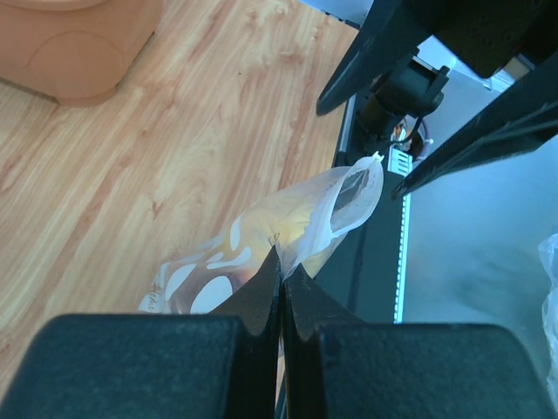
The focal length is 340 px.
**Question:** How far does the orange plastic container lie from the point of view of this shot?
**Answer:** Maybe 0.344 metres.

